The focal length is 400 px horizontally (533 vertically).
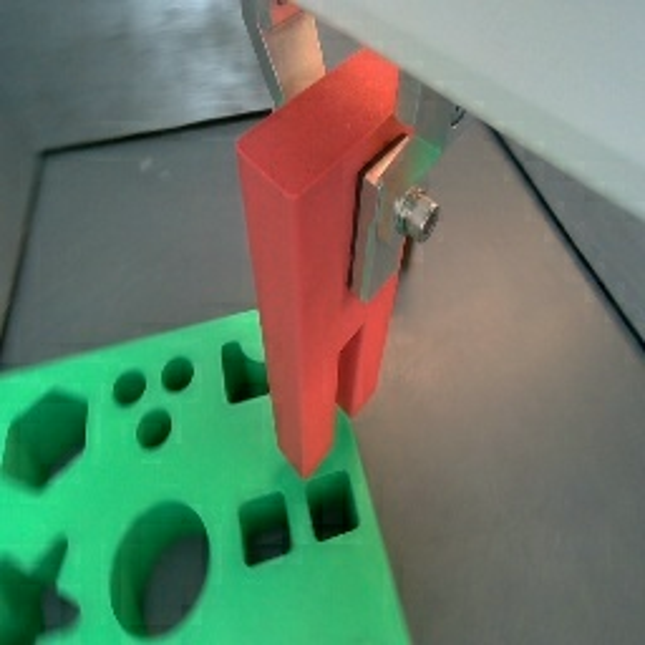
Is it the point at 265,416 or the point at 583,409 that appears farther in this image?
the point at 583,409

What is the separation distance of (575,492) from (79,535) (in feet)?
1.071

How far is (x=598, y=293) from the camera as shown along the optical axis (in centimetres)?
37.1

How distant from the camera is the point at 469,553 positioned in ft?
0.861

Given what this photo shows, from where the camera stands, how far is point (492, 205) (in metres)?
0.428

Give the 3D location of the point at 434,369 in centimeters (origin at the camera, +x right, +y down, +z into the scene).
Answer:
(10.0, 2.8, 33.0)

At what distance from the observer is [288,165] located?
0.106 m

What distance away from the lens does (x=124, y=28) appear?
0.460 m

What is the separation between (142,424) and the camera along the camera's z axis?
253mm

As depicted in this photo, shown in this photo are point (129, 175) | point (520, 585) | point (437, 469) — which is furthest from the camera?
point (129, 175)

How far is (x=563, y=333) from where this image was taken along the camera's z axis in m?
0.348

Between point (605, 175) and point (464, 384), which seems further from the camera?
point (464, 384)

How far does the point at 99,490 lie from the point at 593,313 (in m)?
0.412

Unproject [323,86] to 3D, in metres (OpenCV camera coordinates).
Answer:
(0.003, -0.054, 0.119)

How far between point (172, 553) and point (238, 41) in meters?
0.433

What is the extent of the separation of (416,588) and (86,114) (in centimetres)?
51.5

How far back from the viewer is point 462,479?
286 mm

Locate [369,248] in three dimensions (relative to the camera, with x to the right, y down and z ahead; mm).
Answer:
(17, -19, 127)

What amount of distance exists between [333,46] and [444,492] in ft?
1.424

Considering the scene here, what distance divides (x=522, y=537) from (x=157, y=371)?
264 millimetres

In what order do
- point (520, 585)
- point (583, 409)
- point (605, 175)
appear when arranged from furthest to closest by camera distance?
point (583, 409) → point (520, 585) → point (605, 175)

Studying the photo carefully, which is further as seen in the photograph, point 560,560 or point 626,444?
point 626,444

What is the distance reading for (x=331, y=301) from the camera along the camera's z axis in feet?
0.459
